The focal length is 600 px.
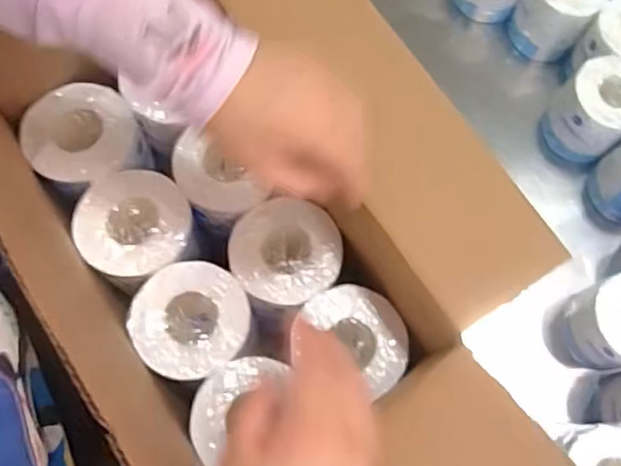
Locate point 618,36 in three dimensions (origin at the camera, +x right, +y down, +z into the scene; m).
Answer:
(0.387, -0.247, 0.719)

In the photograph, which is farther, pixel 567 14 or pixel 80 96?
pixel 567 14

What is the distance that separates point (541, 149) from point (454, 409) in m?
0.557

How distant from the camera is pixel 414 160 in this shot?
0.443 meters

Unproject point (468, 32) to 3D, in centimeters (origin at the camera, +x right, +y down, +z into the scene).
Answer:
(24.3, -31.0, 89.6)

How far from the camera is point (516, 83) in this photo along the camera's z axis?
35.36 inches

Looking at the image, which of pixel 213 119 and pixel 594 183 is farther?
pixel 594 183

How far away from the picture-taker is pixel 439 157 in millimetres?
442

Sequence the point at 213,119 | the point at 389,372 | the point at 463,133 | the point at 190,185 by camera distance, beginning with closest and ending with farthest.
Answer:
the point at 213,119 < the point at 463,133 < the point at 389,372 < the point at 190,185

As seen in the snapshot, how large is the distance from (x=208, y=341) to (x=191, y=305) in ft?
0.115

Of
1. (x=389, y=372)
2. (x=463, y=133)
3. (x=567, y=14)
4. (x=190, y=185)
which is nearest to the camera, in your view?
(x=463, y=133)

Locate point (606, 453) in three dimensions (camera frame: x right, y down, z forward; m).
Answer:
(0.296, 0.221, 0.583)

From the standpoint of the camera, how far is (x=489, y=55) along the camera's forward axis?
915 millimetres

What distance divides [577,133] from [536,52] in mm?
158

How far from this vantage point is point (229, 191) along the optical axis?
549 millimetres

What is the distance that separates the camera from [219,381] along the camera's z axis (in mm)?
485

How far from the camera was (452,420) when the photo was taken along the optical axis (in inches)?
15.16

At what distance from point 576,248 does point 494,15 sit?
1.154ft

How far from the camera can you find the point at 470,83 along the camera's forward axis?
0.984 meters

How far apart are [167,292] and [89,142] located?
160 millimetres

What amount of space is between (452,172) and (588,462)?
35.7cm

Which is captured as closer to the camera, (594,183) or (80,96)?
(80,96)

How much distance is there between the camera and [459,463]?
0.373 metres
